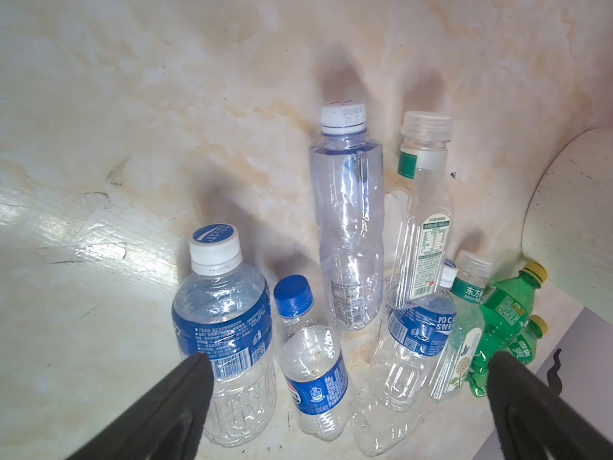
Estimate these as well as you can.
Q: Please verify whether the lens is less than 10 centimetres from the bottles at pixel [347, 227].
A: no
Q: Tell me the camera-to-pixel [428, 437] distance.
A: 51.9 centimetres
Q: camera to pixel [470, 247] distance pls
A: 35.6 centimetres
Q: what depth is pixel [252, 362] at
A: 22.1 centimetres
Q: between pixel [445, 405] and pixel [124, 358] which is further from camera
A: pixel [445, 405]
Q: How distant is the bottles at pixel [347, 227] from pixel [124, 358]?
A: 19.8 centimetres
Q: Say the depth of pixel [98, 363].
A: 25.4 centimetres
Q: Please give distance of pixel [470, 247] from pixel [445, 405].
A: 29.8 centimetres
